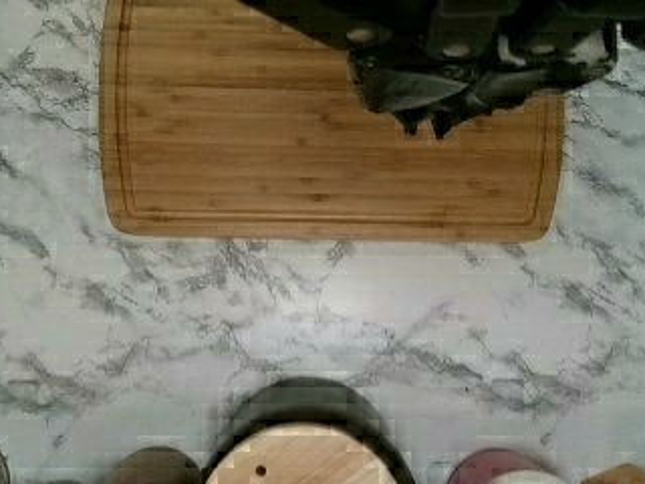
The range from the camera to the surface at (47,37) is 58.2cm.
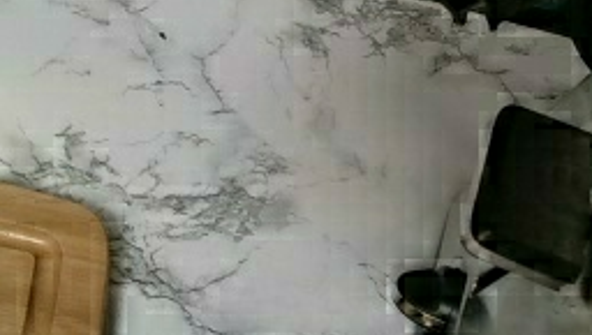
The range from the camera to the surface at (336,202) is 31.9cm.
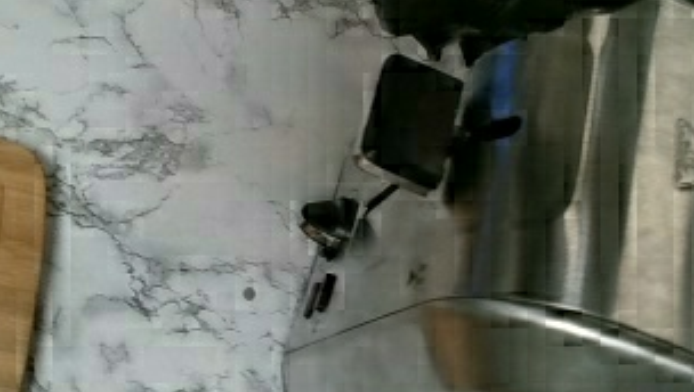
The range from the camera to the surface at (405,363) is 20.2cm.
